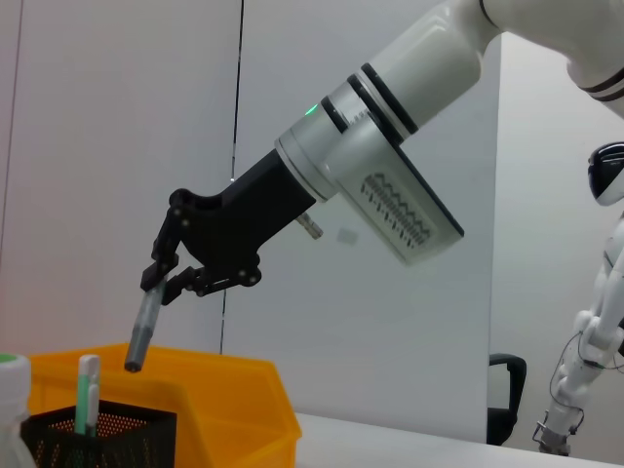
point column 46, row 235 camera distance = 61.2 centimeters
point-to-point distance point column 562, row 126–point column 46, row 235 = 223.7 centimeters
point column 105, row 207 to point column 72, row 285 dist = 9.8 centimeters
